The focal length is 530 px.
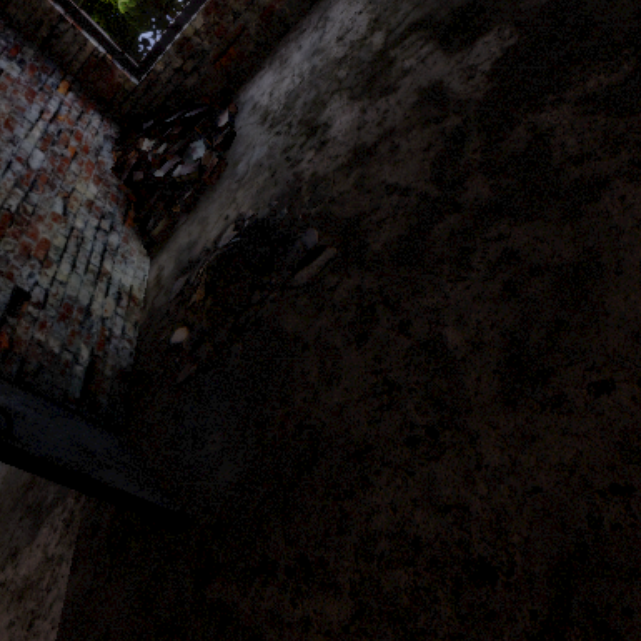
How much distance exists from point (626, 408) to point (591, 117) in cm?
121

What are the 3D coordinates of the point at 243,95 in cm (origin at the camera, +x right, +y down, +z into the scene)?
(-76, -215, 537)

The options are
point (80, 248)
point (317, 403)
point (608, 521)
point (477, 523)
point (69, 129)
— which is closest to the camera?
point (608, 521)

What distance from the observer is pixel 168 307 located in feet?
12.6

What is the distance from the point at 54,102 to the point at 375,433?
4.60 meters

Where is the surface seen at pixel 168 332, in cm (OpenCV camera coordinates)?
(-105, 9, 360)

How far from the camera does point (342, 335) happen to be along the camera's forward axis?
2374 mm

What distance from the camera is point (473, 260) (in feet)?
6.93

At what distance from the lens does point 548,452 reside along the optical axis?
1.51m

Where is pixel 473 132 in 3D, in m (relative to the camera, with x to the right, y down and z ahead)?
(0.68, -0.84, 2.57)

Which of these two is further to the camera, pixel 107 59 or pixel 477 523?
pixel 107 59

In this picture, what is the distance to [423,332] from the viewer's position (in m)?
2.07

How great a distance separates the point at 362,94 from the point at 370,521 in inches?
110

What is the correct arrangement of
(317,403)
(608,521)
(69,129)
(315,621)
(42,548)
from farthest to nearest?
(69,129) → (42,548) → (317,403) → (315,621) → (608,521)

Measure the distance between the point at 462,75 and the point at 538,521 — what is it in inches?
91.0

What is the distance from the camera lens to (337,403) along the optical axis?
2.15 metres

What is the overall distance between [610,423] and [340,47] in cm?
372

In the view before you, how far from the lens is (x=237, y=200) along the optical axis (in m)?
4.05

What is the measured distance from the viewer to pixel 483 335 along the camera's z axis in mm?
1880

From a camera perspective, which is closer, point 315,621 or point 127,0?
point 315,621

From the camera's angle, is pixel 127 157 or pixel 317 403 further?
pixel 127 157

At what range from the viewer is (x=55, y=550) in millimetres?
3013

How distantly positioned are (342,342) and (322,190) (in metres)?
1.23
